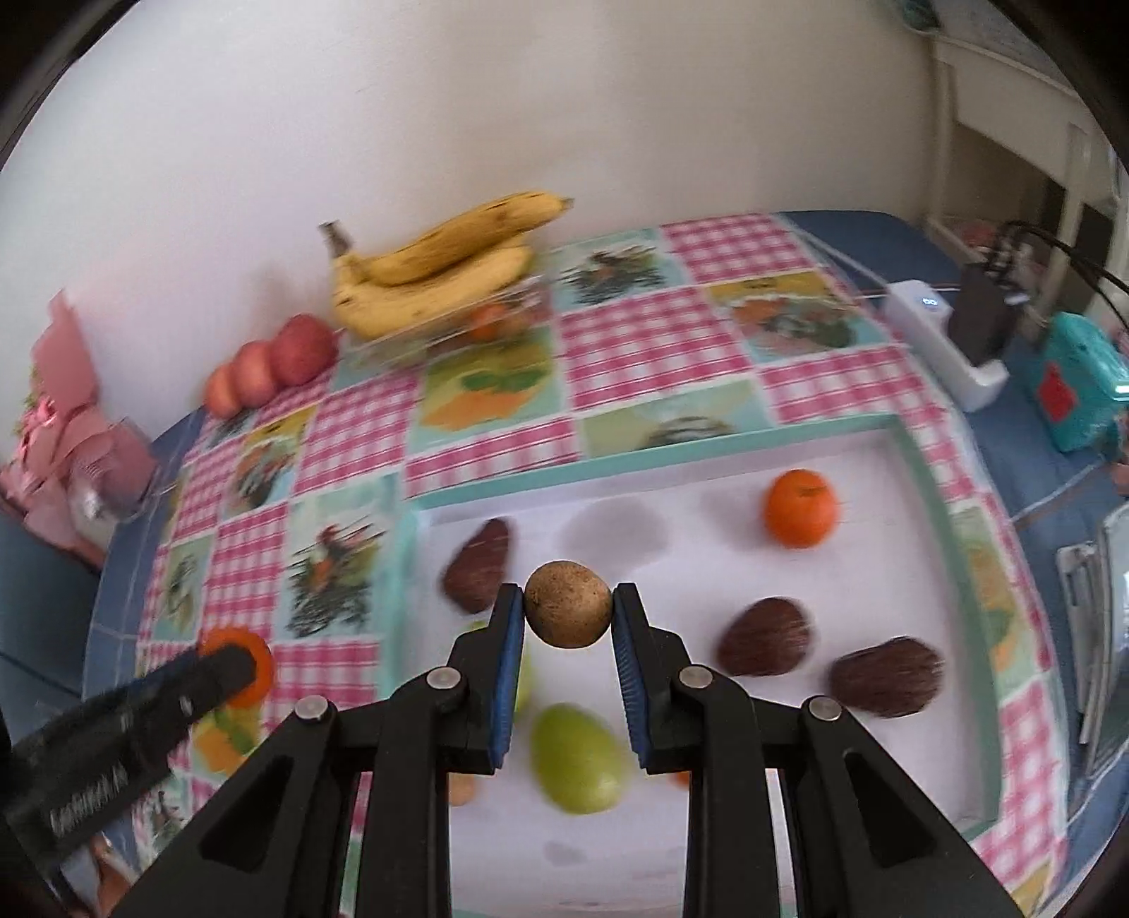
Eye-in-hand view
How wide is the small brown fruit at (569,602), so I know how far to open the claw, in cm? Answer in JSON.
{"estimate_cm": 2.2}
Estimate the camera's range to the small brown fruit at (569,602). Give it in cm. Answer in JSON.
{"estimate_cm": 10.5}
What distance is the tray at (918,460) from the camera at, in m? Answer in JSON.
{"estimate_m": 0.171}
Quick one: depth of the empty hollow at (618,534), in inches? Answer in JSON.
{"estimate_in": 8.8}
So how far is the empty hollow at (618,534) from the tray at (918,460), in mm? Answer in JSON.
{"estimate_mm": 171}
